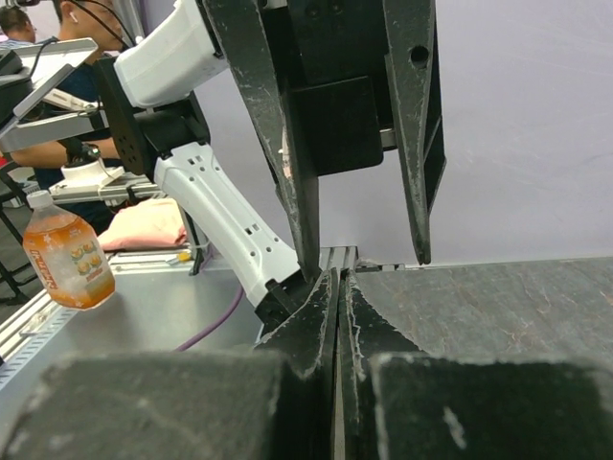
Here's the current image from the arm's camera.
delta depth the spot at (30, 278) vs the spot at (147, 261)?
159.5 centimeters
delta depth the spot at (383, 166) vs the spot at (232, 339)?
9.3 centimeters
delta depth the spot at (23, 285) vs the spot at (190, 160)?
193.7 centimeters
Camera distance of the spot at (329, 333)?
8.8 centimeters
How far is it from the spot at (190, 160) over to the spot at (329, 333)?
42.3 centimeters
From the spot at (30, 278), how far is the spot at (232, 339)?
234.1 centimeters
